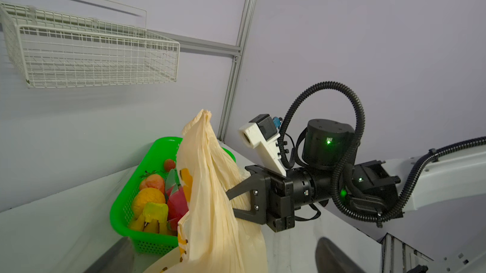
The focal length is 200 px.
| the green basket @ (120, 215) z-depth | 41 cm |
| the green basket @ (120, 215) left-right relation to gripper | left |
